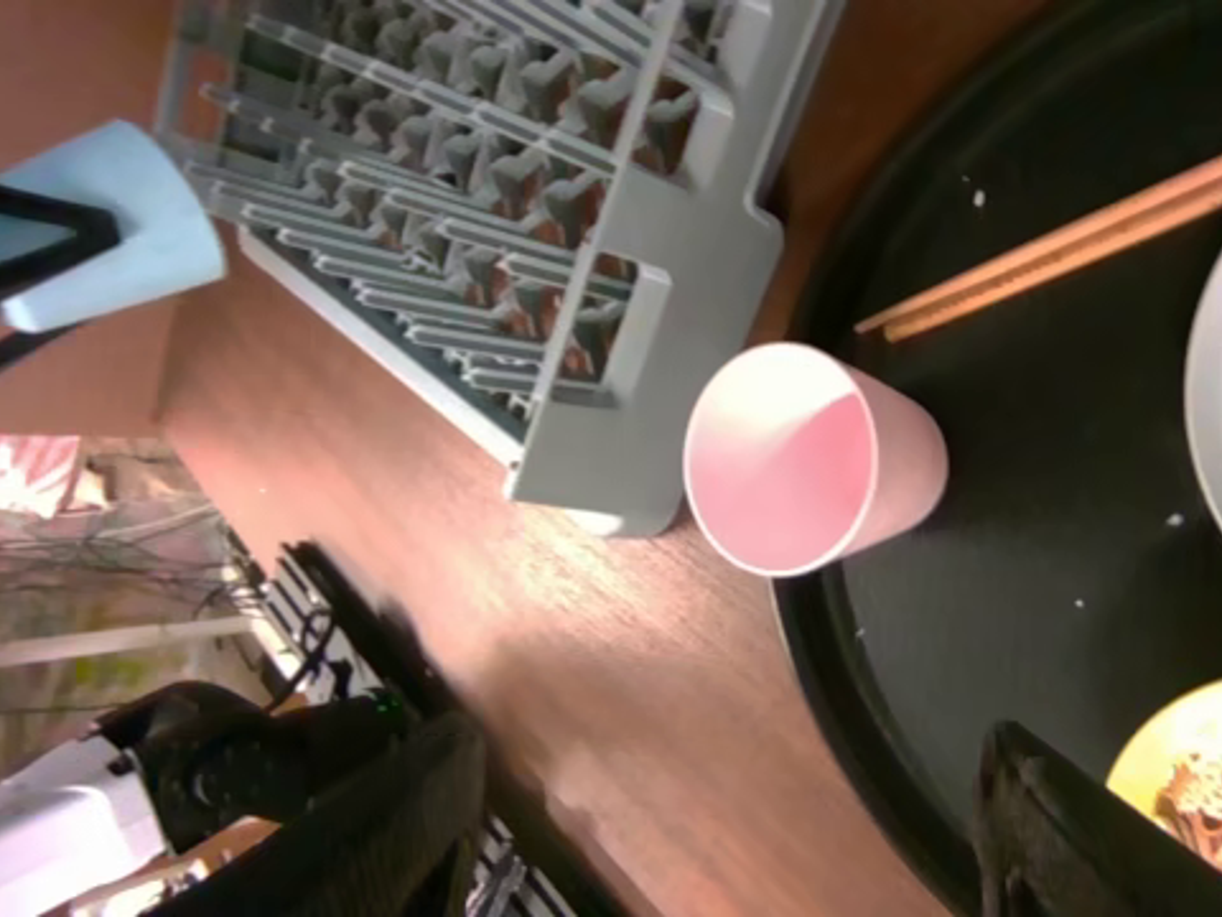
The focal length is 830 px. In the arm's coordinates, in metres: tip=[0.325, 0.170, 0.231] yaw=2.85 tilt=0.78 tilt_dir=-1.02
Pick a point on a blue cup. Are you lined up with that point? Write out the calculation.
Blue cup: at (164, 235)
Spot straight below the gripper: (1131, 590)
Offset right in the picture: about -0.356 m
Offset up in the picture: about 0.147 m
Picture right, in the arm's axes = (cos(yaw), sin(yaw)) = (cos(2.85), sin(2.85)) = (-0.958, 0.287)
Picture up, in the arm's axes = (-sin(yaw), cos(yaw)) = (-0.287, -0.958)
Move = offset right * picture right + offset up * picture up = -0.356 * (-0.958, 0.287) + 0.147 * (-0.287, -0.958) = (0.299, -0.243) m
New position = tip + move = (0.325, 0.170) + (0.299, -0.243) = (0.624, -0.073) m
Distance to move = sqrt(0.299^2 + (-0.243)^2) = 0.385 m
Lined up (within 0.02 m)? 0.385 >= 0.02, so no
